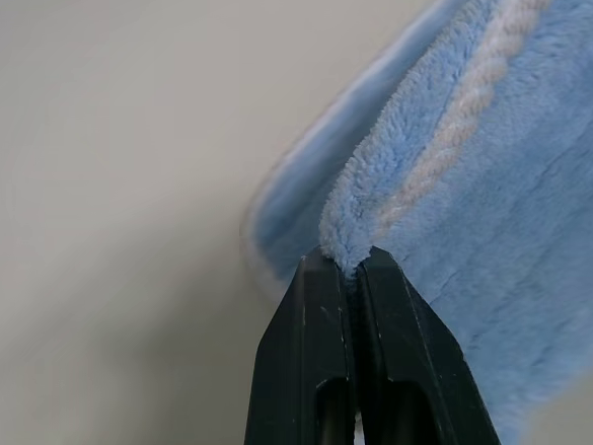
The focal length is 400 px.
How much farther into the scene does the spot at pixel (380, 58) lie than the towel at (486, 180)?

By about 0.060 meters.

How much farther into the scene does the spot at pixel (341, 124) lie than the spot at pixel (370, 250)?

By about 0.079 meters.

Camera distance of the spot at pixel (391, 183)?

That's 0.091 meters.

What distance is there between the towel at (486, 180) and the spot at pixel (370, 250)?

Straight line: 0.049 meters.

